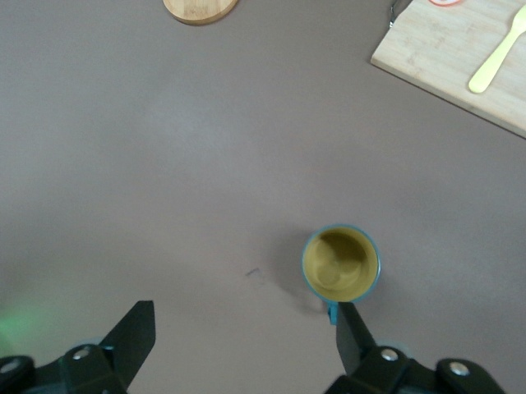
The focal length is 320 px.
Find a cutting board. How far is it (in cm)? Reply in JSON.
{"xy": [436, 47], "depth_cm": 44.6}
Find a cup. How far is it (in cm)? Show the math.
Location: (340, 258)
Edge pixels: (319, 229), (361, 297)
Apparent size = √((361 - 319)² + (297 - 229)²) = 80 px
True size ≈ 8.2 cm
Distance from the camera = focal length · true size / apparent size = 320 · 8.2 / 80 = 32.8 cm
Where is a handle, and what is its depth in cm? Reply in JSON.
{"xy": [482, 77], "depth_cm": 42.5}
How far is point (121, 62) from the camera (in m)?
0.535
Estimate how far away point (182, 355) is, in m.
0.429
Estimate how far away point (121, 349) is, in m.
0.118
